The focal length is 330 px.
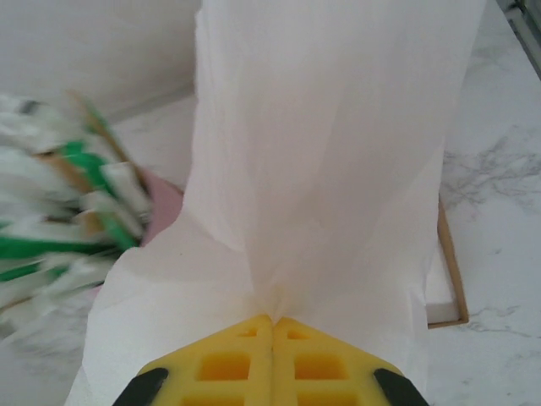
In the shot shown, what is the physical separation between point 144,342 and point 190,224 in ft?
0.186

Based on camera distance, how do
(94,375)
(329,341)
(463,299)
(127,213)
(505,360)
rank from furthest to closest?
1. (505,360)
2. (463,299)
3. (127,213)
4. (94,375)
5. (329,341)

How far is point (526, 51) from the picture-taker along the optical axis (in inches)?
14.16

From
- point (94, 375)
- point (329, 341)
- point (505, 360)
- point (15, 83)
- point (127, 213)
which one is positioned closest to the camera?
point (329, 341)

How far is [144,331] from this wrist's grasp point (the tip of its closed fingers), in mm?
73

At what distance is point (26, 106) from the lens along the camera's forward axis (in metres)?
0.208

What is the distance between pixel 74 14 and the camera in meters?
0.347

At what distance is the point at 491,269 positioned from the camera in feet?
1.017

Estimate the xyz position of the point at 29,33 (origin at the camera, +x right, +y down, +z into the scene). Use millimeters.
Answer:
(-259, -185, 355)

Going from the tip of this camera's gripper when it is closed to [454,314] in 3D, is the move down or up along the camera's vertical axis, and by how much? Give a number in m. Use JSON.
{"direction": "down", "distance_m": 0.054}

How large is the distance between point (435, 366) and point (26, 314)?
321mm

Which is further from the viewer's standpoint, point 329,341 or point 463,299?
point 463,299

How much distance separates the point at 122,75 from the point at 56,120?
10.34 inches

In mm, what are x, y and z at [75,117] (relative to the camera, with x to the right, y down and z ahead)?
(-293, -132, 498)

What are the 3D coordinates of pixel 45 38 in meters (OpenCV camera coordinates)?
(-0.248, -0.184, 0.364)

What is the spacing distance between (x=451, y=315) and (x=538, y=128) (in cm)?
21.5

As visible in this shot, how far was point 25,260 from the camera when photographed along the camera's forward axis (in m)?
0.200

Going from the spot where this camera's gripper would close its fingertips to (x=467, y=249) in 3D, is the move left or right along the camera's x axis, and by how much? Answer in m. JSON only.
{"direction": "right", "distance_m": 0.190}

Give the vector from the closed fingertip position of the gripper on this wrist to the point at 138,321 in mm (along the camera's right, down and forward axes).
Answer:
(-57, 14, 48)

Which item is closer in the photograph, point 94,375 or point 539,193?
point 94,375

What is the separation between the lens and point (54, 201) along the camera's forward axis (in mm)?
236

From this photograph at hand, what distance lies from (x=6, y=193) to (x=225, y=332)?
22.6 cm

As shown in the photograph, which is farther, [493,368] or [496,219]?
[496,219]

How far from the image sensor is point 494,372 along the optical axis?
0.948 feet

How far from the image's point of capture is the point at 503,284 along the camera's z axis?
0.999 ft

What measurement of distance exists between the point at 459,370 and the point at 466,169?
192 millimetres

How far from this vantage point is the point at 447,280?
0.277 meters
